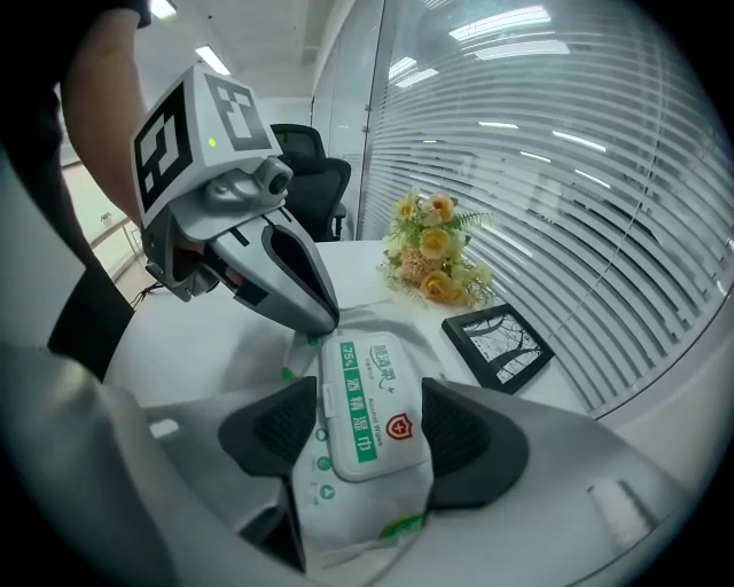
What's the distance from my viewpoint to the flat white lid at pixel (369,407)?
0.098 m
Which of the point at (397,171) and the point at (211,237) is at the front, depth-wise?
the point at (211,237)
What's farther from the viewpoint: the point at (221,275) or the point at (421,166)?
the point at (421,166)
